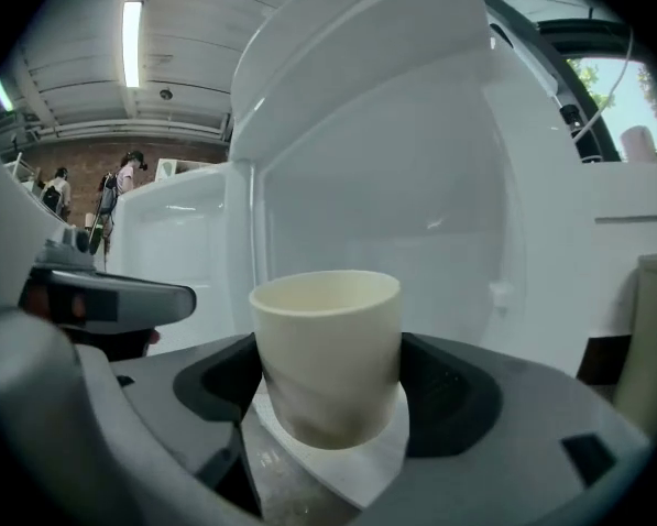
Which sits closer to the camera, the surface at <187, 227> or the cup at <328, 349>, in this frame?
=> The cup at <328, 349>
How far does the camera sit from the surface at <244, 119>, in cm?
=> About 13.3 centimeters
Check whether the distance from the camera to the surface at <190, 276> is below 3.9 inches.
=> No
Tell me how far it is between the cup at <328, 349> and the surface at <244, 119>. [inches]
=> About 8.7 inches
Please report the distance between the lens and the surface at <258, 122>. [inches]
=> About 5.1 inches
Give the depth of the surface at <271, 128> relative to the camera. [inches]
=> About 5.4 inches
